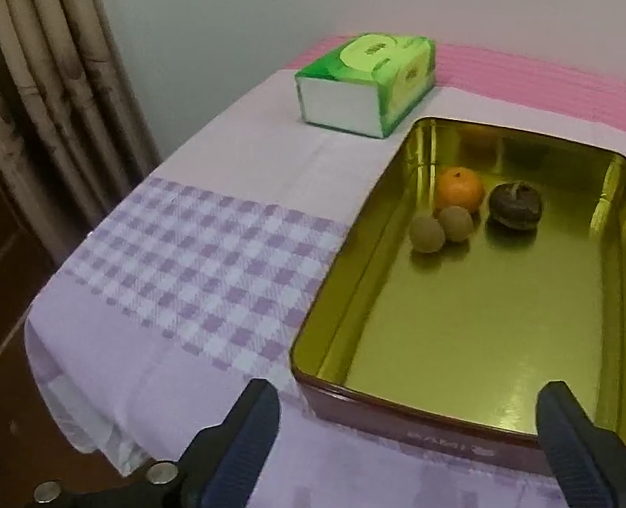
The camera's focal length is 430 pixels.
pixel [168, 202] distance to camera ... 451 mm
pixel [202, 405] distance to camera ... 282 mm
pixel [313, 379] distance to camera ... 224 mm
